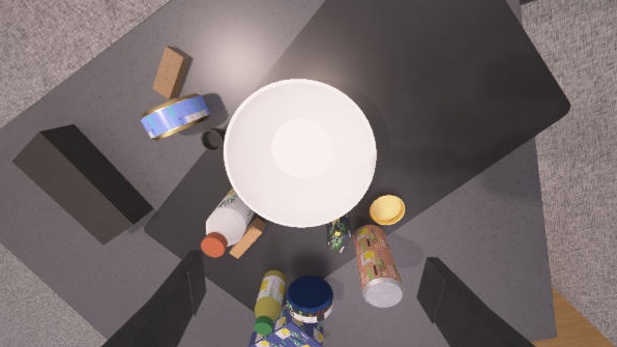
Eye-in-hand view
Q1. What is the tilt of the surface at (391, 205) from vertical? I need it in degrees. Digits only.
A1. 90

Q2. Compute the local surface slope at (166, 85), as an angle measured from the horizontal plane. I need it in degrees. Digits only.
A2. 1

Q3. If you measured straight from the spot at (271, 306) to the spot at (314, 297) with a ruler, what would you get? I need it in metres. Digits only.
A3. 0.075

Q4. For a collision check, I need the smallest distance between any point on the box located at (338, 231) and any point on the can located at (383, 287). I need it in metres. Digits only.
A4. 0.028

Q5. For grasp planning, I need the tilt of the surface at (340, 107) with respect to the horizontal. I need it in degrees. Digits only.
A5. 54

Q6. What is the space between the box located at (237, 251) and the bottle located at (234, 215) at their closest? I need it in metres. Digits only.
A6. 0.014

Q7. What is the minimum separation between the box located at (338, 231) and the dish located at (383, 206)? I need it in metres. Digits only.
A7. 0.033

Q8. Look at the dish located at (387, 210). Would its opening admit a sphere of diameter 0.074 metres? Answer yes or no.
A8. no

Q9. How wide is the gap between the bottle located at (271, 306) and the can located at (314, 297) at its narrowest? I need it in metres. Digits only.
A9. 0.007

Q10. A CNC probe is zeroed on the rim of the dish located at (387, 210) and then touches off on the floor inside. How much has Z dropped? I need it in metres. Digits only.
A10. 0.009

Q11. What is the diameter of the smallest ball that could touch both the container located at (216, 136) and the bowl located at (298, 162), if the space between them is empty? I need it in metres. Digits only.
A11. 0.038

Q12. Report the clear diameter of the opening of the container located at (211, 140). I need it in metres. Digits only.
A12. 0.029

